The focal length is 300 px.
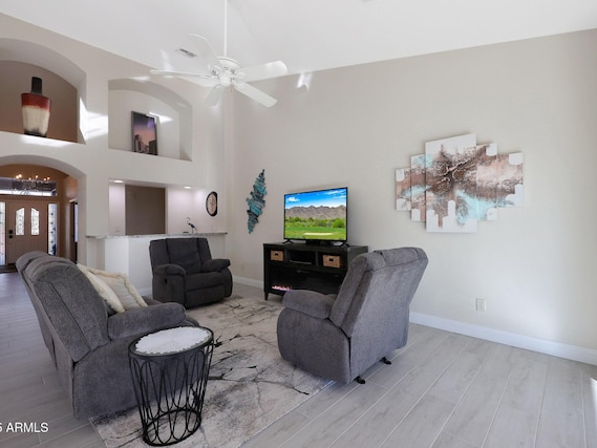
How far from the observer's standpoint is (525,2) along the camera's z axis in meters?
2.44

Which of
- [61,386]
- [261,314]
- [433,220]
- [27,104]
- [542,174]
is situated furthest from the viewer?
[27,104]

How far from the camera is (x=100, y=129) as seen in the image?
499 cm

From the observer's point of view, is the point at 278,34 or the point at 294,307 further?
the point at 278,34

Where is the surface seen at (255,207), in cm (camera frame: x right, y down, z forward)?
(-76, -30, 543)

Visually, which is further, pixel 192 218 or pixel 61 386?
pixel 192 218

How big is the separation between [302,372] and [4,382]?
7.30ft

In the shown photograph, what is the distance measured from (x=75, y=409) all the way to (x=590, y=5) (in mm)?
4562

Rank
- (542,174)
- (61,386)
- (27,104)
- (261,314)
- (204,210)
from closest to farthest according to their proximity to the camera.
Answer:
(61,386), (542,174), (261,314), (27,104), (204,210)

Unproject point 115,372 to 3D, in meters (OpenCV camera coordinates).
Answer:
(-1.09, 0.89, 1.84)

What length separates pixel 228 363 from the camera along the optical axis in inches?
101

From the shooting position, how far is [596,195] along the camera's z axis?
8.07 ft

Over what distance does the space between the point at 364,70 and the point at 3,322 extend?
540 centimetres

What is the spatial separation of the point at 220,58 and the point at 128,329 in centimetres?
230

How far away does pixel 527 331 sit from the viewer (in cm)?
279

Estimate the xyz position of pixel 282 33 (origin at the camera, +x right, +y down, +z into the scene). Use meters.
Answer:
(-0.20, -2.51, 3.97)

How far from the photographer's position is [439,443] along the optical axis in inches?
63.8

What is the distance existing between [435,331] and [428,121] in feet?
7.72

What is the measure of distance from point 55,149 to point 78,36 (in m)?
1.73

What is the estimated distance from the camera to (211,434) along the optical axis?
1.70 metres

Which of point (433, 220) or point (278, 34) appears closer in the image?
point (433, 220)

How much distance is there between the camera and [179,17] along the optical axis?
4.17 m

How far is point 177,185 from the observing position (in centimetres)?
611
